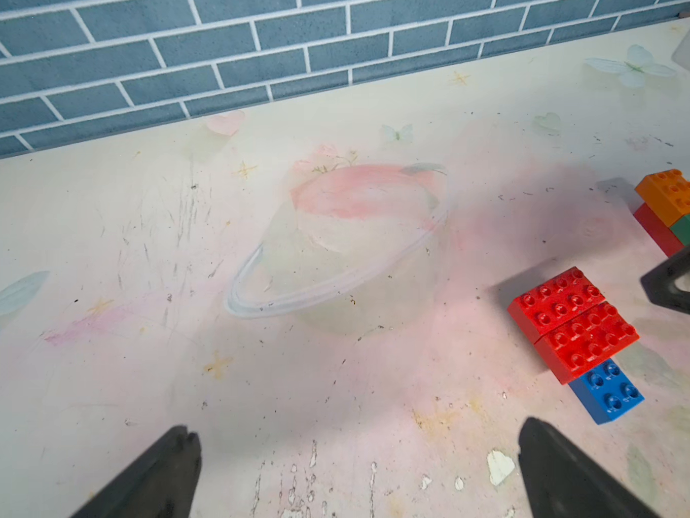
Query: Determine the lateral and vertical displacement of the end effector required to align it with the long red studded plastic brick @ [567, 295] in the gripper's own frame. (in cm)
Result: To center the long red studded plastic brick @ [567, 295] on the tool axis, the gripper moves 16.3 centimeters right and 7.1 centimeters down.
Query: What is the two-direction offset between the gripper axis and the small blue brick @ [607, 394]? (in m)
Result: The in-plane displacement from the gripper axis to the small blue brick @ [607, 394] amounts to 0.173 meters right and 0.110 meters down.
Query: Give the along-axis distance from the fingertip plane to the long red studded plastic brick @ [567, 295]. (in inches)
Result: The long red studded plastic brick @ [567, 295] is 6.1 inches ahead.
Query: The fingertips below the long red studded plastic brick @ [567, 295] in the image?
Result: Yes.
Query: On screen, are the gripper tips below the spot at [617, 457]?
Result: No.
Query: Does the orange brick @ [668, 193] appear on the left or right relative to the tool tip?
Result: From what I can see, right.
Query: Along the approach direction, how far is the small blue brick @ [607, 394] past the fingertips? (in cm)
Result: Around 10.1 centimeters to go.
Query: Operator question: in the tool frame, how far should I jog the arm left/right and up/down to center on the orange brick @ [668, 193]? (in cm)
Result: To center the orange brick @ [668, 193] on the tool axis, the gripper moves 28.5 centimeters right and 2.1 centimeters down.
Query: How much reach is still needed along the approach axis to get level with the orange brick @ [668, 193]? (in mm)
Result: Around 233 millimeters to go.
